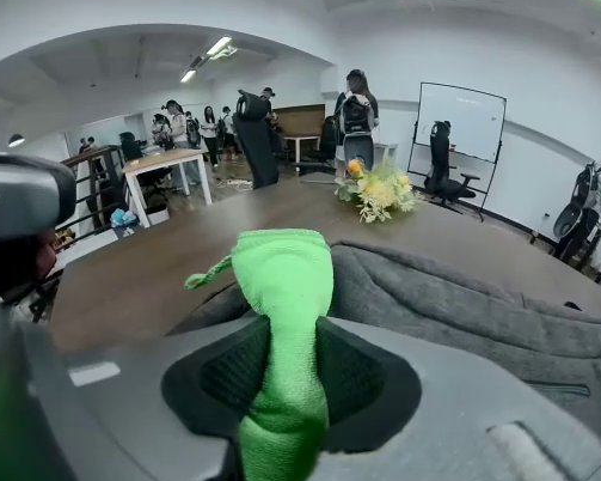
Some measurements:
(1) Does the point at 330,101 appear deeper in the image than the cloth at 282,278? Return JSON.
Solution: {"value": true}
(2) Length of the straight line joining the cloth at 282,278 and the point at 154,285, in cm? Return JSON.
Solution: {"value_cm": 21.7}
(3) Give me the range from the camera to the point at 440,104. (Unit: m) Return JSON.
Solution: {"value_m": 1.697}
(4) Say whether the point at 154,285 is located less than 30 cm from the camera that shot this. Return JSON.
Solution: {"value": true}
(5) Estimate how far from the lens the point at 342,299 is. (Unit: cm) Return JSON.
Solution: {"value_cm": 14.2}
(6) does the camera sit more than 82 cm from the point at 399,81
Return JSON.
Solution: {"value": true}
